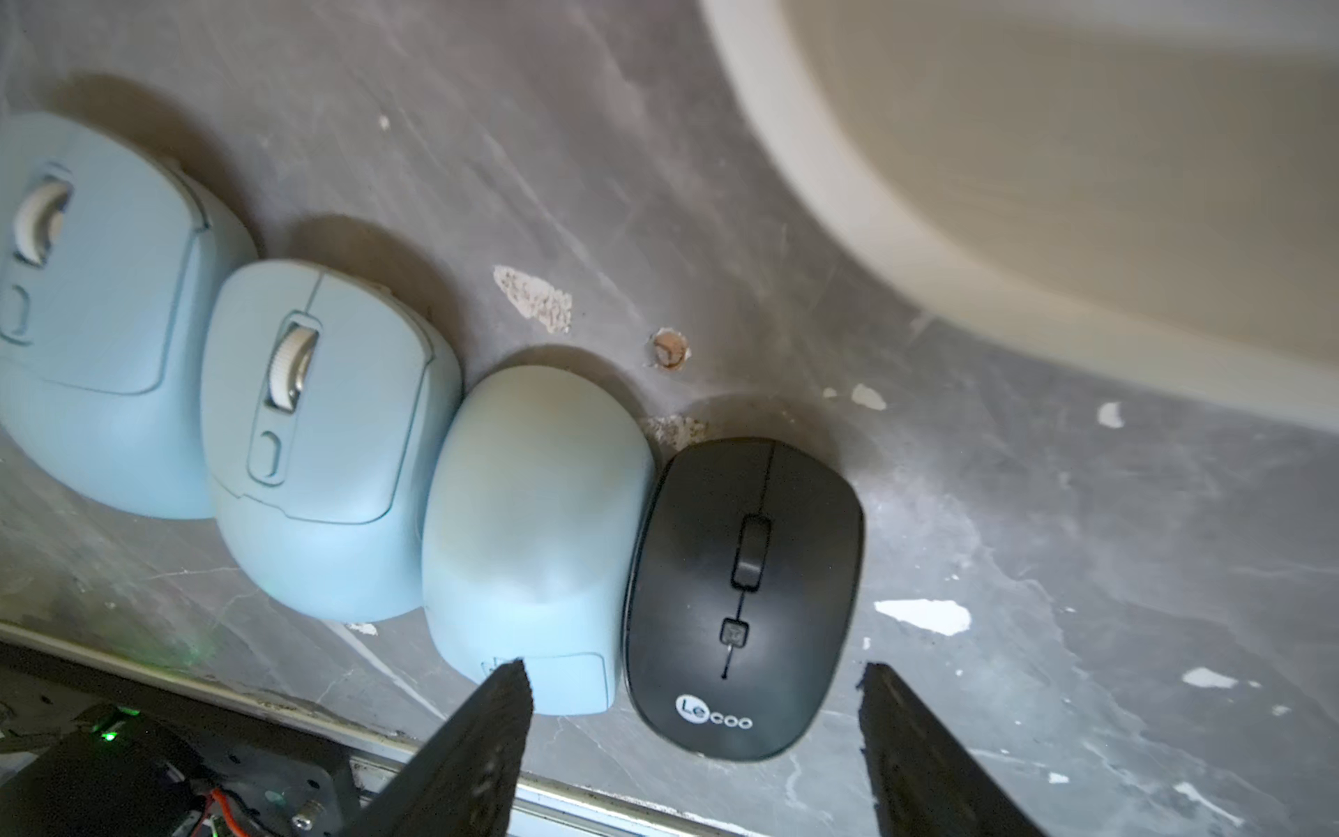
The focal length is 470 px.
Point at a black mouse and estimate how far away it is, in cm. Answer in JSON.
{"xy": [746, 577], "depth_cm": 11.1}
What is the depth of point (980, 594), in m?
0.135
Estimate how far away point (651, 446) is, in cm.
13.1
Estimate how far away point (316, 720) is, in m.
0.214
